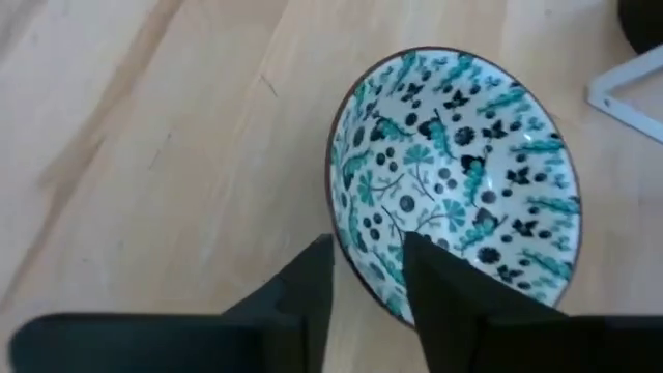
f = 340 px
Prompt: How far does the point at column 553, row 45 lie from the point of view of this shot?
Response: About 0.255 meters.

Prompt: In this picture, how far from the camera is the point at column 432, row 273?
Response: About 0.078 meters.

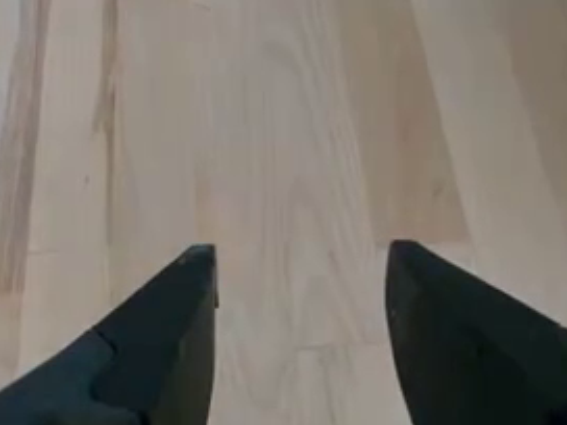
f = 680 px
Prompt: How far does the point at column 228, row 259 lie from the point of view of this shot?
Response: About 0.356 meters.

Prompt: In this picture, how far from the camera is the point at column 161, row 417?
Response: About 0.064 meters.

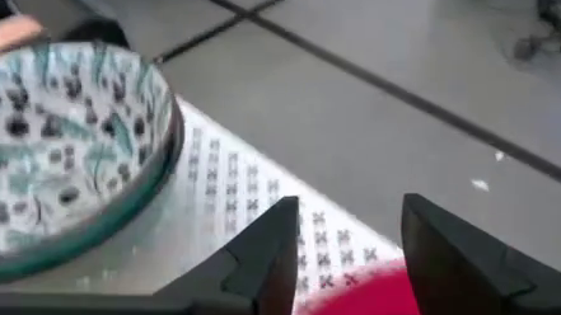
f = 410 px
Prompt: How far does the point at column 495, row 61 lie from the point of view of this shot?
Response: About 1.793 meters.

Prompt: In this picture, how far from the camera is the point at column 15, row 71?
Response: About 0.207 meters.

